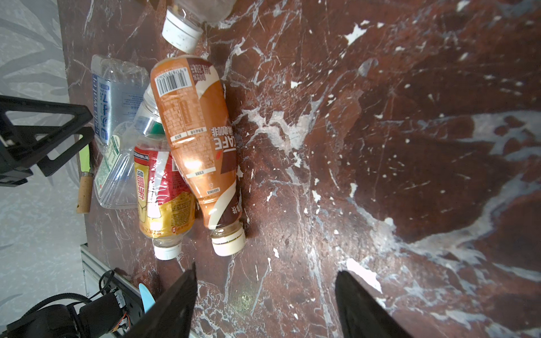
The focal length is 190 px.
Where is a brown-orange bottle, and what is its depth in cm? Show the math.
Position in the image: (184, 79)
Edges: (176, 163), (235, 145)
Apparent size = √((235 − 176)² + (163 − 145)²) = 62 px
True size ≈ 5.2 cm
Distance = focal length × true size / apparent size = 190 × 5.2 / 62 = 15.9 cm
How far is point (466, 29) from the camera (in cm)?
10.1
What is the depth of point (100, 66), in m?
0.231
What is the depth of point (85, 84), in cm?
43.2
